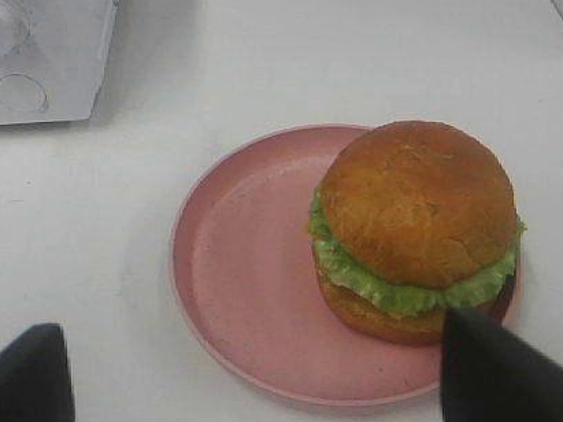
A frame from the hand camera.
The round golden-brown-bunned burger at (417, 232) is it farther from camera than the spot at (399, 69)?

nope

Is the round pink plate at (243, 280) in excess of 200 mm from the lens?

yep

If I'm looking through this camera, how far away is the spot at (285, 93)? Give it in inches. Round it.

around 22 in

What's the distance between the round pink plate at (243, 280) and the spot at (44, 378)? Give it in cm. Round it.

around 31 cm

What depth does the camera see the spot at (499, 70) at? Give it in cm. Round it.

around 58 cm

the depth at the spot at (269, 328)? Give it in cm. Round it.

around 40 cm

